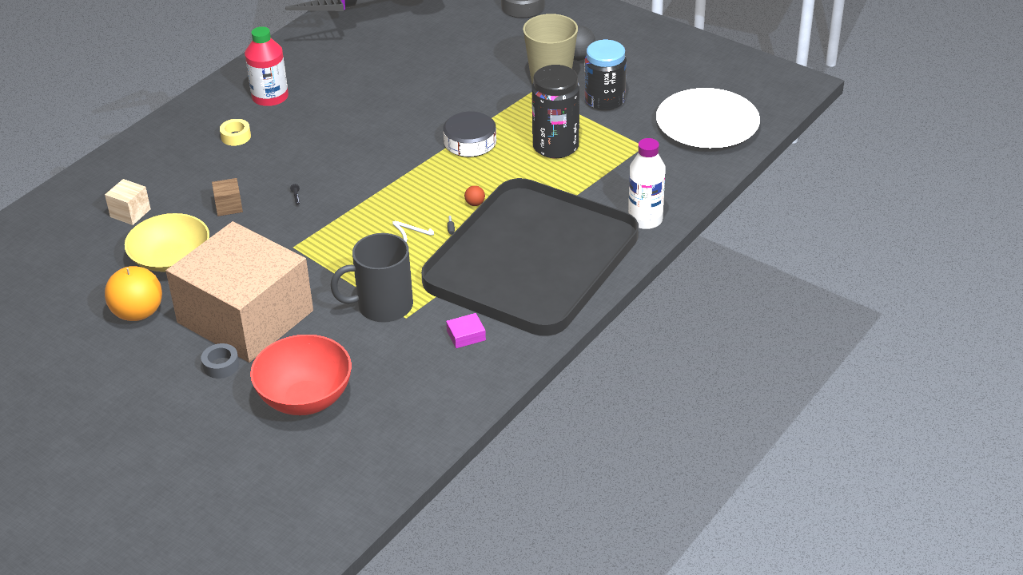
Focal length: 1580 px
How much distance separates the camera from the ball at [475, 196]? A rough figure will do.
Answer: 2.4 metres
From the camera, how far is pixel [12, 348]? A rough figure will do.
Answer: 2.2 metres
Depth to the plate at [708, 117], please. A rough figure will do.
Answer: 2.6 metres
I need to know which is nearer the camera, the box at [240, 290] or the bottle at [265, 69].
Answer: the box
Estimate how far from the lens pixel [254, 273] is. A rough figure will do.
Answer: 2.2 metres
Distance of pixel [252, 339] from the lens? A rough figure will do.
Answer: 2.2 metres
